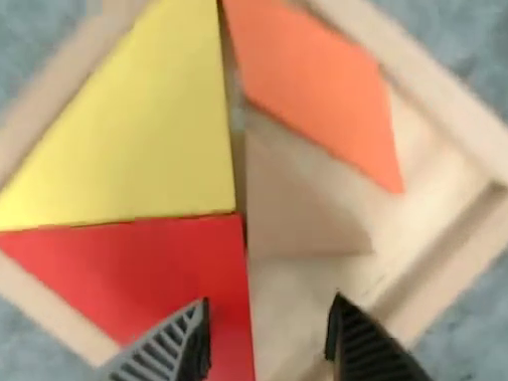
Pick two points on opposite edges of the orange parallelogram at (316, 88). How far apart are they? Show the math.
Actual size: about 2.5 cm
Edges: (291, 128), (348, 40)
Size in the image = sqrt((348 - 291)^2 + (128 - 40)^2) = 105 px
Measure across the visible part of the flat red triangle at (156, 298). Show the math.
Actual size: about 4.7 cm
Edges: (120, 344), (222, 215)
Size in the image = sqrt((222 - 120)^2 + (344 - 215)^2) = 164 px
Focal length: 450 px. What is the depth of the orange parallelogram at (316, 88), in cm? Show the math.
Distance from the camera = focal length * actual size / size in the image = 450 * 2.5 / 105 = 10.7 cm
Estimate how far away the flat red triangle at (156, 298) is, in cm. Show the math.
Distance from the camera = focal length * actual size / size in the image = 450 * 4.7 / 164 = 12.9 cm
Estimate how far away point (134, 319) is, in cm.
12.7
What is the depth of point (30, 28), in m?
0.124
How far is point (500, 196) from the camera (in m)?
0.120
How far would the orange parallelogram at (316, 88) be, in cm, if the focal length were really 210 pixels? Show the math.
Distance from the camera = focal length * actual size / size in the image = 210 * 2.5 / 105 = 5.0 cm
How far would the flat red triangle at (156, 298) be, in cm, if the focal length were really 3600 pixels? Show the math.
Distance from the camera = focal length * actual size / size in the image = 3600 * 4.7 / 164 = 103.2 cm
